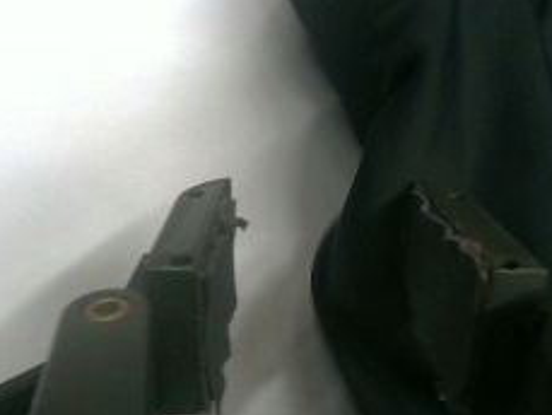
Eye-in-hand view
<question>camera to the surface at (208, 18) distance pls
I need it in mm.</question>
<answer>about 162 mm</answer>
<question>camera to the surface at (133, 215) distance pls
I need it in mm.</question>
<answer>about 135 mm</answer>
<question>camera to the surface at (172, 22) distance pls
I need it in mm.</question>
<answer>about 159 mm</answer>
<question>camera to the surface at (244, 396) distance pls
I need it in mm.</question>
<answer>about 125 mm</answer>
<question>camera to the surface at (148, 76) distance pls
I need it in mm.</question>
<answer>about 151 mm</answer>
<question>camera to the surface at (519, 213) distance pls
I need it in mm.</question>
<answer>about 116 mm</answer>
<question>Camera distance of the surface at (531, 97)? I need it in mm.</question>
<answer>about 130 mm</answer>
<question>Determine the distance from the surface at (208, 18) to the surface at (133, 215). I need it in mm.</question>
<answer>about 68 mm</answer>
